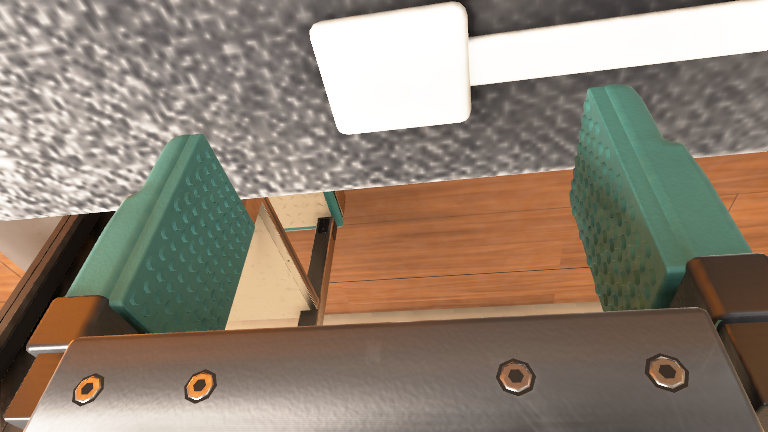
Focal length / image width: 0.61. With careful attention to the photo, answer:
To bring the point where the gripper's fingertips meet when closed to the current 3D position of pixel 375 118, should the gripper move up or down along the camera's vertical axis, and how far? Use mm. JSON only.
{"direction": "up", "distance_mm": 23}

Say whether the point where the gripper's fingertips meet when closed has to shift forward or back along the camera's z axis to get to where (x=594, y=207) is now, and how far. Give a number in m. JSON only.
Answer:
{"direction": "back", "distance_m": 0.021}

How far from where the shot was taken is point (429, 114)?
6.88 inches

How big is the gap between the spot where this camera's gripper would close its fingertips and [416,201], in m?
1.145

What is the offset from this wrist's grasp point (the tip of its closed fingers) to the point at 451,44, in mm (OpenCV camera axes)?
(19, -42, 24)

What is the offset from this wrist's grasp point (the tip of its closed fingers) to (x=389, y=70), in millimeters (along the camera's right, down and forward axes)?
(-1, -36, 32)

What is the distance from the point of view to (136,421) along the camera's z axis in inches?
2.57

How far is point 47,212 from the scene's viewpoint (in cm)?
24.1

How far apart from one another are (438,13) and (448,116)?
0.038 metres

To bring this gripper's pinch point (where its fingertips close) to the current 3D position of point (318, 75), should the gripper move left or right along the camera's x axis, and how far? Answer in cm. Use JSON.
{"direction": "left", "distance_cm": 2.7}

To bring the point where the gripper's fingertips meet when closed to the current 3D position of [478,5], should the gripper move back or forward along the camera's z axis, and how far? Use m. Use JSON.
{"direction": "forward", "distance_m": 0.023}

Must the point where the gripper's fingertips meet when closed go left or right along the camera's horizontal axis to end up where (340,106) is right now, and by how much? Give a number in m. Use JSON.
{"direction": "left", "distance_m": 0.019}

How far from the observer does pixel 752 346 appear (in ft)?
0.213

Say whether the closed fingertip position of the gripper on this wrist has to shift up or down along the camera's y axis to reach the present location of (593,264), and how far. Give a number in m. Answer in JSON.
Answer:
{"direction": "down", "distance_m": 0.025}

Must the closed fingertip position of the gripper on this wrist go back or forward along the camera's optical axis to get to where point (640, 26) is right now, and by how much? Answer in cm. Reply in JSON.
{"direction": "forward", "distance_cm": 2.0}

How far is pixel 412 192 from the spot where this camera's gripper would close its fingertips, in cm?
112.0

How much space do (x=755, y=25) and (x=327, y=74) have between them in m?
0.137

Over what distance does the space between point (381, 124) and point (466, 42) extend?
43 millimetres

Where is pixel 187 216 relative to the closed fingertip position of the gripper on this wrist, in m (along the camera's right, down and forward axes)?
(-0.049, 0.013, -0.018)

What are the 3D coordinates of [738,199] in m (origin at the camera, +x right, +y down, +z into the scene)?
(0.902, -0.042, 1.212)
